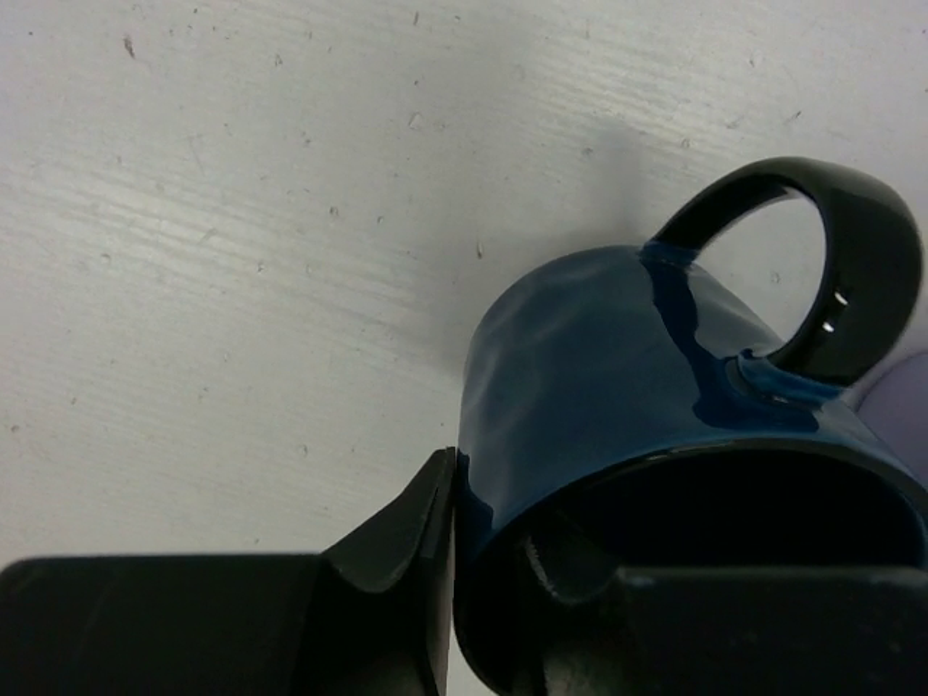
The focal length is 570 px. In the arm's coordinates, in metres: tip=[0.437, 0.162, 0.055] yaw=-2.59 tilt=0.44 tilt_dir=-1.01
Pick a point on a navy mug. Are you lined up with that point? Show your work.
Navy mug: pixel (635, 405)
Spot straight below the gripper: (470, 425)
Offset right in the image ≈ 0.027 m
Offset up in the image ≈ 0.035 m
Image right, in the arm's axes = (cos(yaw), sin(yaw)) = (cos(-2.59), sin(-2.59)) = (-0.852, -0.524)
Image up, in the arm's axes = (-sin(yaw), cos(yaw)) = (0.524, -0.852)
Move = offset right × image right + offset up × image up = 0.027 × (-0.852, -0.524) + 0.035 × (0.524, -0.852) = (-0.005, -0.044) m
Target = tip + move = (0.437, 0.162) + (-0.005, -0.044) = (0.432, 0.118) m
Distance to move = √((-0.005)² + (-0.044)²) = 0.044 m
Lined up (within 0.02 m)? 0.044 ≥ 0.02, so no
